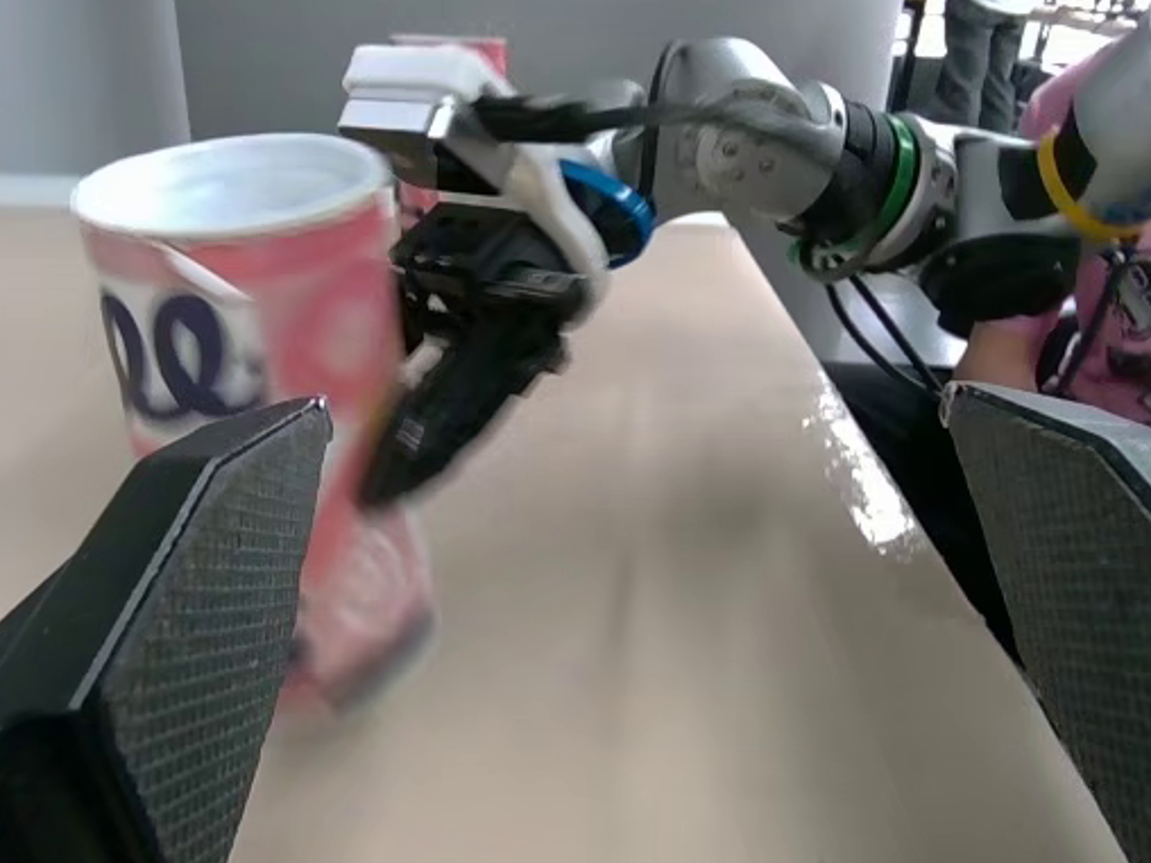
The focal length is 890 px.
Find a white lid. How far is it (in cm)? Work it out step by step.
Pixel: (248, 186)
Edges: (73, 208), (385, 167)
Size in the image = sqrt((385 - 73)^2 + (208 - 167)^2) = 315 px
Actual size: about 6.8 cm
Depth = focal length * actual size / size in the image = 890 * 6.8 / 315 = 19.2 cm
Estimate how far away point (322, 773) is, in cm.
23.7
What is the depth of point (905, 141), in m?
0.373
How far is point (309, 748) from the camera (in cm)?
24.4
